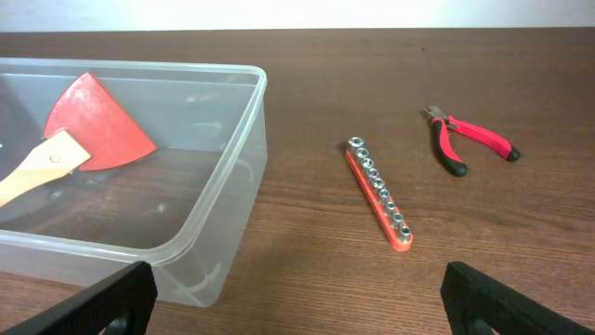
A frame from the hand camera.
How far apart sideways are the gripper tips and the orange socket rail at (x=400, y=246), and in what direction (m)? right 0.082
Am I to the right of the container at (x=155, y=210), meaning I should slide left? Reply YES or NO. YES
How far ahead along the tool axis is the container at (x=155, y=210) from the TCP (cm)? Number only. 17.1
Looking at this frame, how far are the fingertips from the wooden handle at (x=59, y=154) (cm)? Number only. 30.3
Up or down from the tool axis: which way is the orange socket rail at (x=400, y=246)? down
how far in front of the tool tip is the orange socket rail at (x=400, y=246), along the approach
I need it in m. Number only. 0.119
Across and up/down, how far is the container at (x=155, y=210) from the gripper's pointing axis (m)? left 0.134 / down 0.087
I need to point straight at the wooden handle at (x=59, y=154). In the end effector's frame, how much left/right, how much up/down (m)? left 0.229 / down 0.039
